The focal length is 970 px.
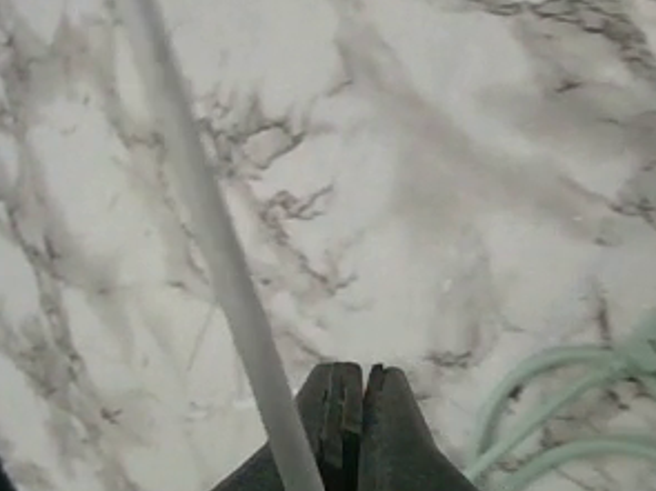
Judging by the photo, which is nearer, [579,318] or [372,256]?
[579,318]

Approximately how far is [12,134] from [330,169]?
223 mm

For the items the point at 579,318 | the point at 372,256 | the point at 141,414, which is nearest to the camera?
the point at 579,318

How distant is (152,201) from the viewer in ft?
1.293

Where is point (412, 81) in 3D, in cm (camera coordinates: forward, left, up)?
(30.0, -2.7, 5.1)

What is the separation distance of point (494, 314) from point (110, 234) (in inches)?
7.88

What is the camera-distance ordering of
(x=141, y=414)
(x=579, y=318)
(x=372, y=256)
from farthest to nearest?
(x=141, y=414)
(x=372, y=256)
(x=579, y=318)

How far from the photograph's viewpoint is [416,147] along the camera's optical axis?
11.69 inches

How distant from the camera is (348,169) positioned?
1.041ft

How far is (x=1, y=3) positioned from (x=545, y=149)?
0.343 m

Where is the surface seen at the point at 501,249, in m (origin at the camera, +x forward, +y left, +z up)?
(0.271, -0.049, -0.001)

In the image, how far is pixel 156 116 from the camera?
1.302ft

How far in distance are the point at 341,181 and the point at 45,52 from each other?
21.4 cm

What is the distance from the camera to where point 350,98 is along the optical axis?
0.319 m

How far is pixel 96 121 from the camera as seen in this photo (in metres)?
0.428

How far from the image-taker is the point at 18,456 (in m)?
0.453

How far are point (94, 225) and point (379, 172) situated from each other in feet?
0.541

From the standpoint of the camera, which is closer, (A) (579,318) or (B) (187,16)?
(A) (579,318)

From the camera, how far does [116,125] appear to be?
1.372ft

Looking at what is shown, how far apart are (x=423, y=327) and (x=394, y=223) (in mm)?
35

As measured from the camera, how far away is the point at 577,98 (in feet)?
0.845

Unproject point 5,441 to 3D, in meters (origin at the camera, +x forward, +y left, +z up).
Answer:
(0.463, 0.150, -0.092)
